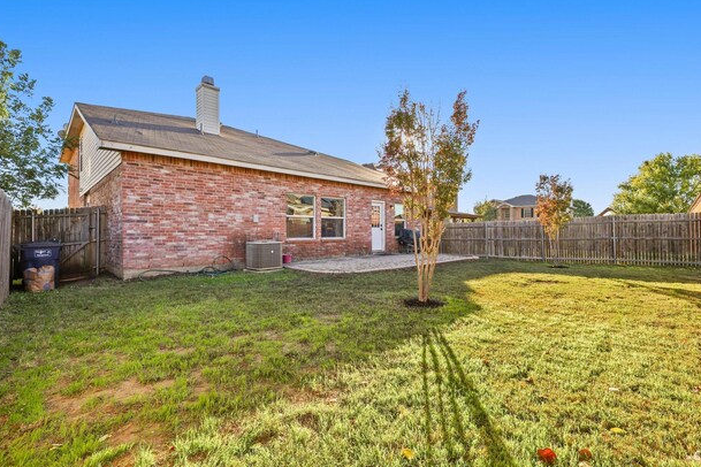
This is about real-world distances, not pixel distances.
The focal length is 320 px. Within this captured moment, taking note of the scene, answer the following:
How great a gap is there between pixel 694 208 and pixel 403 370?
61.9ft

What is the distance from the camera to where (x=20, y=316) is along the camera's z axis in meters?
4.52

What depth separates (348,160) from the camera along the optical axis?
18011 mm

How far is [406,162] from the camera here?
4.92m

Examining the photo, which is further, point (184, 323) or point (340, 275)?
point (340, 275)

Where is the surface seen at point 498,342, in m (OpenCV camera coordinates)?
(1.55, 1.14, 3.30)

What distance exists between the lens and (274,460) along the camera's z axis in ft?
5.30

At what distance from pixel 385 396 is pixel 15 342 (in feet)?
13.3

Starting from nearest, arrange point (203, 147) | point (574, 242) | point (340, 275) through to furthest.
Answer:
point (340, 275)
point (203, 147)
point (574, 242)

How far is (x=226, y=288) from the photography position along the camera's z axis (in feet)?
21.5

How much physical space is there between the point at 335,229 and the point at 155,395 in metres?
10.1

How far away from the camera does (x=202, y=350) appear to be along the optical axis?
125 inches

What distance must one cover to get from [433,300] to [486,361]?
7.94 ft

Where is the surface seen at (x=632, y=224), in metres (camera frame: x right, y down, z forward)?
(10.15, -0.32, 11.26)

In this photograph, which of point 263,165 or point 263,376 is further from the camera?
point 263,165

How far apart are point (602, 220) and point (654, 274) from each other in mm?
3881

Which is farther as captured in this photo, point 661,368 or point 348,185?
point 348,185

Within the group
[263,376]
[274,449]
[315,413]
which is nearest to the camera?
[274,449]

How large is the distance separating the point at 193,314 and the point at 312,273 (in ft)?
13.5

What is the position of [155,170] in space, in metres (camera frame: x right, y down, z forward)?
(-4.98, -1.61, 8.22)

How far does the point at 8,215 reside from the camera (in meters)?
5.86

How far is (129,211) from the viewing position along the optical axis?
7.79 meters

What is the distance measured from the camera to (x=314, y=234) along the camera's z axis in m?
11.5
